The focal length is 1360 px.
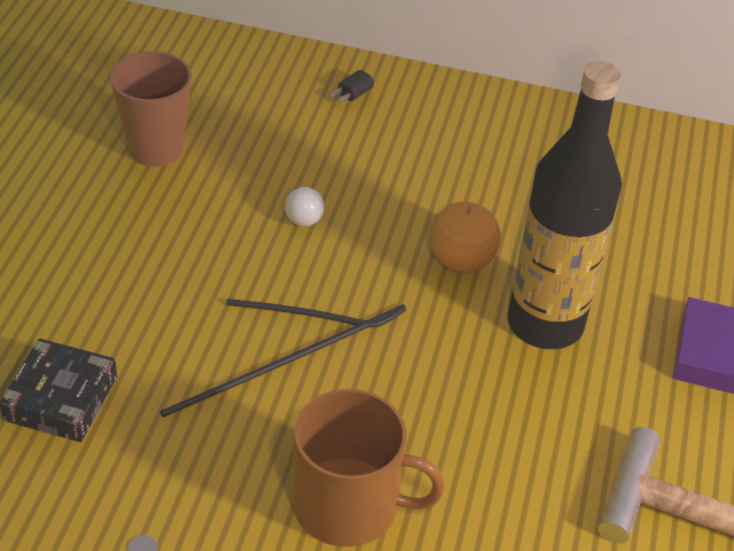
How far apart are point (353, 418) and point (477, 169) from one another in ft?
1.375

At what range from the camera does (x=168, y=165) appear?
144.0 cm

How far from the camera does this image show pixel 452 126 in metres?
1.512

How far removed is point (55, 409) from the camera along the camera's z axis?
117.4 cm

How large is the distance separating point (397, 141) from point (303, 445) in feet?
1.531

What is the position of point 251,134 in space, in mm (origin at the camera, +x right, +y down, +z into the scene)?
(-126, -154, 1483)

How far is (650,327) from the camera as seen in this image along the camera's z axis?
1319 mm

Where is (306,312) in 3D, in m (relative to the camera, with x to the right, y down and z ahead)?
(-0.058, 0.036, 1.299)

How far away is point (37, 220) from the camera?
1.372 m

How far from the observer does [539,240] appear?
3.950 ft

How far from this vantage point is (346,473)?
1.174 metres

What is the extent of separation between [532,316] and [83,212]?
0.470 m

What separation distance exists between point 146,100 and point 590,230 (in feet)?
1.549

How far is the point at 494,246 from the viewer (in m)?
1.326

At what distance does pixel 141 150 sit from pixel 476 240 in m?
0.372

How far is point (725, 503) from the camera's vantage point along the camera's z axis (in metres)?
1.151

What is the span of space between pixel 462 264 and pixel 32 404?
42.8cm

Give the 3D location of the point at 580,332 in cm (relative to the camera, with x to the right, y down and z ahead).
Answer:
(20.4, 5.4, 129.5)
